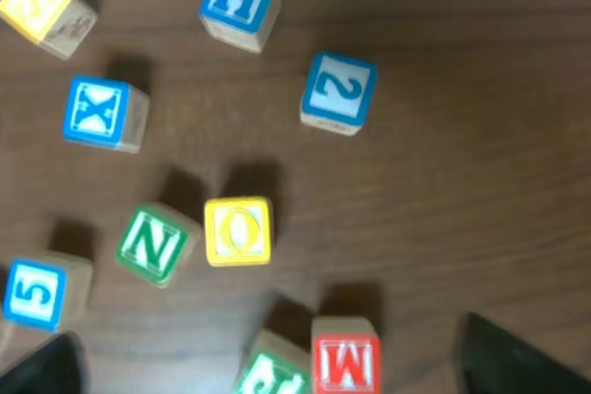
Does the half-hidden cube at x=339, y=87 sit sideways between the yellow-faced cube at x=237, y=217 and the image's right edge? Yes
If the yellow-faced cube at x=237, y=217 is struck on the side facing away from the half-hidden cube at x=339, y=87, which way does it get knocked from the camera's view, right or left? Right
